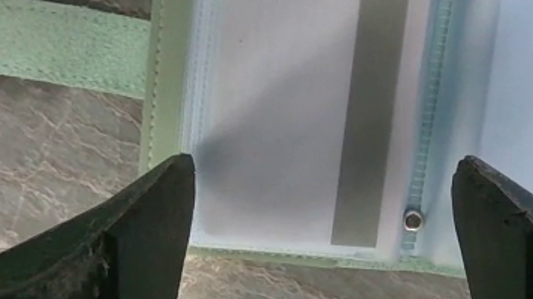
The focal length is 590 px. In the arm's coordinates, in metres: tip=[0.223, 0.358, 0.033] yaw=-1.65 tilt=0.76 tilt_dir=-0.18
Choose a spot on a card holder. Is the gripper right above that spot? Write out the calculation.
Card holder: at (303, 99)
Going straight down, the gripper lands at: (317, 159)
Offset right in the image ≈ -0.003 m
Offset up in the image ≈ 0.017 m
Image right, in the arm's axes = (cos(yaw), sin(yaw)) = (cos(-1.65), sin(-1.65)) = (-0.079, -0.997)
Image up, in the arm's axes = (-sin(yaw), cos(yaw)) = (0.997, -0.079)
Move = offset right · image right + offset up · image up = -0.003 · (-0.079, -0.997) + 0.017 · (0.997, -0.079) = (0.017, 0.002) m
Goal = tip + move = (0.223, 0.358) + (0.017, 0.002) = (0.240, 0.360) m
Length of the move = √(0.017² + 0.002²) = 0.017 m
Lined up (within 0.02 m)? 0.017 < 0.02, so yes
